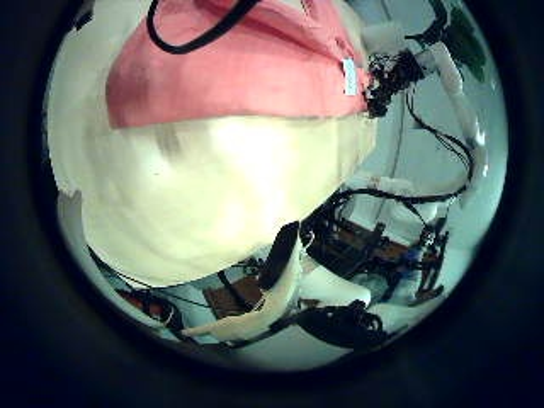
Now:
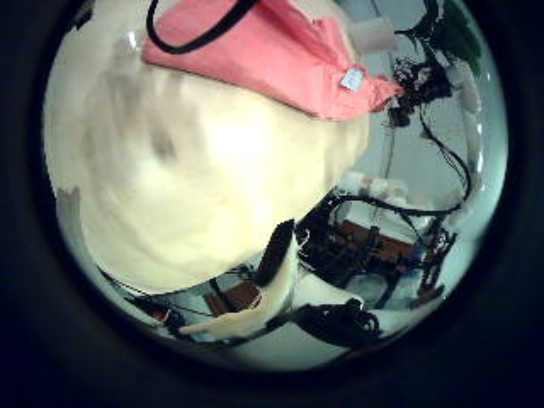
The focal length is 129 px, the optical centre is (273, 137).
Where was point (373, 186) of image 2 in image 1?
[380, 183]
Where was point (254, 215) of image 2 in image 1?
[262, 210]
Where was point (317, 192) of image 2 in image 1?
[324, 190]
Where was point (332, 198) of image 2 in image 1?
[338, 194]
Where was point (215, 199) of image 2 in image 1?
[224, 193]
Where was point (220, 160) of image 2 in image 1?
[231, 153]
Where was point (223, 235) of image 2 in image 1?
[230, 231]
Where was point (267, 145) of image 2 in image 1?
[278, 139]
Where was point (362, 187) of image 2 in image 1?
[370, 184]
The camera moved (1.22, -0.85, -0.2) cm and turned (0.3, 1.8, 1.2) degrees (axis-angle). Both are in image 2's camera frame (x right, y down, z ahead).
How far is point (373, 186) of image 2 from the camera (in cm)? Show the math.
Match in image 1: (380, 183)
Lens distortion: too large to triangulate
Depth by eye ≈ 40.8 cm
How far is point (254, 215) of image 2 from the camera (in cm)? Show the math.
Match in image 1: (262, 210)
Lens distortion: too large to triangulate
Depth by eye ≈ 22.3 cm
